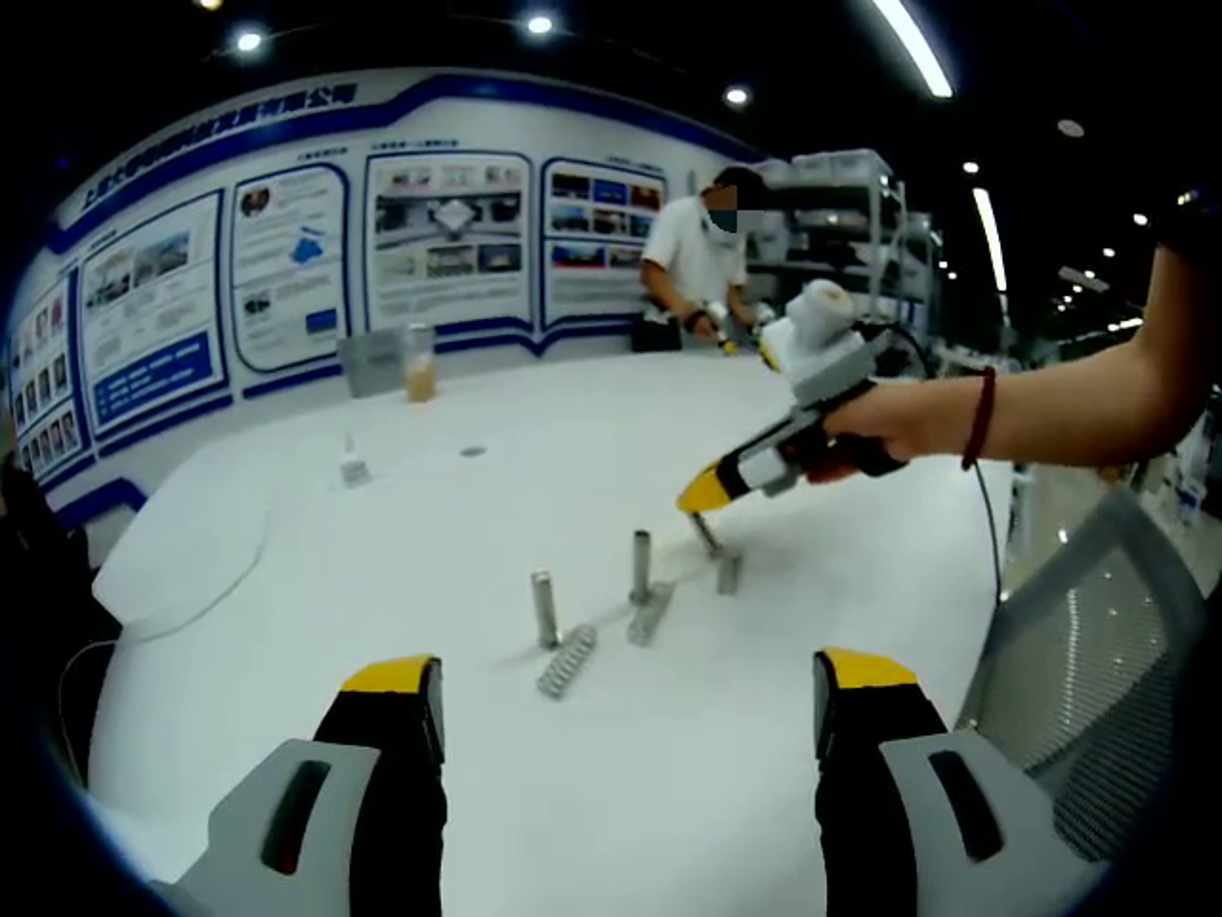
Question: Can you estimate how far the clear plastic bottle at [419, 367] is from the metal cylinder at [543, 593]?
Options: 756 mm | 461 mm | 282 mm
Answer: 756 mm

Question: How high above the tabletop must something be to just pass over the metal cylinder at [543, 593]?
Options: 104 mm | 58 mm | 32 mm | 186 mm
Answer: 58 mm

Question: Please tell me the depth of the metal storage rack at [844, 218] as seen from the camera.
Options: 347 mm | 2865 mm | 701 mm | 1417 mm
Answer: 2865 mm

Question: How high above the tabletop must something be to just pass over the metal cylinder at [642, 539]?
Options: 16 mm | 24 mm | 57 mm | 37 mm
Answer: 57 mm

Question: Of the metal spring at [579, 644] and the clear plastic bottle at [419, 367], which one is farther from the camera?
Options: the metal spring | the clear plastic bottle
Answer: the clear plastic bottle

